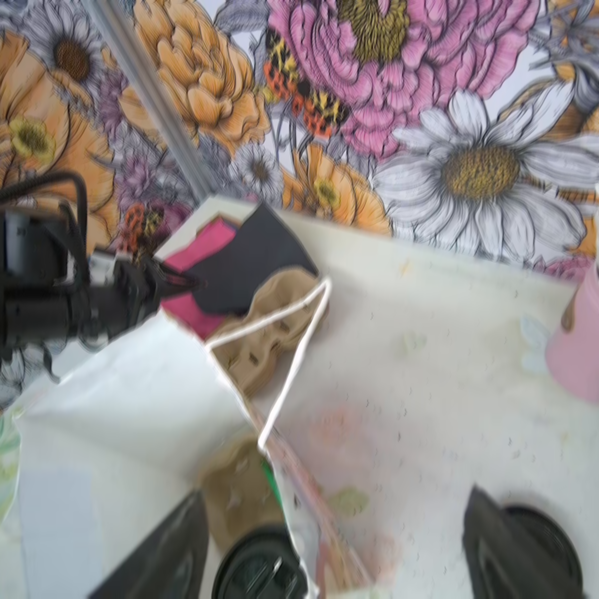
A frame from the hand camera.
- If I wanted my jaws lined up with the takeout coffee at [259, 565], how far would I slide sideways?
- 5.5 cm to the left
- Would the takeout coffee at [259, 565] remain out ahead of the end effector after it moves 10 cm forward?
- nope
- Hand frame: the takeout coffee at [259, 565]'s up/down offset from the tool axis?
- 18.4 cm down
